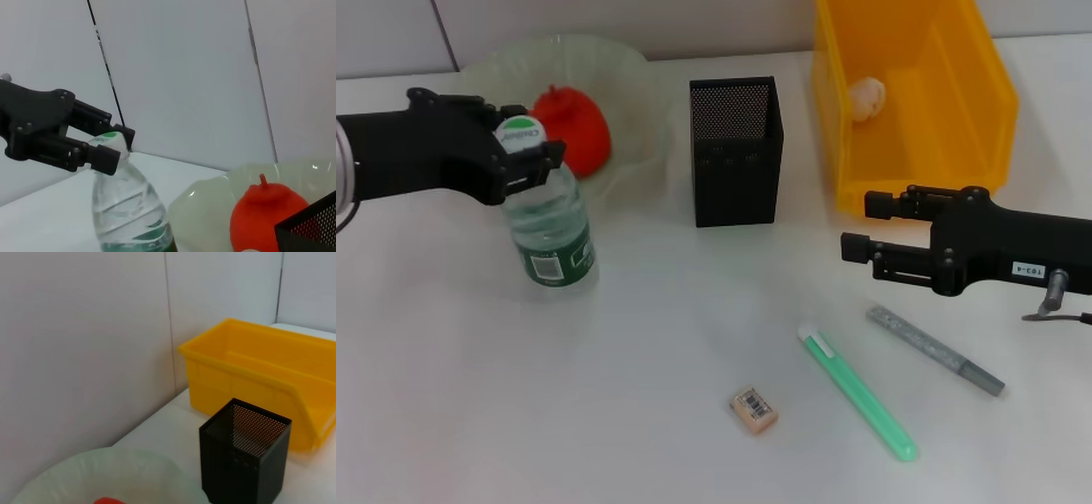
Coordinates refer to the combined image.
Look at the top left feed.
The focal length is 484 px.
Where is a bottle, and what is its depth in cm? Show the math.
Location: (140, 251)
Edges: (100, 245), (169, 224)
Size in pixels = √((169 − 100)² + (245 − 224)²) = 72 px
Real size ≈ 5.8 cm
Depth = focal length × real size ÷ size in pixels = 484 × 5.8 ÷ 72 = 39.0 cm
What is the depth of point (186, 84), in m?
0.751
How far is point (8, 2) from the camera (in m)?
0.835
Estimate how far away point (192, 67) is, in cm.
72.4
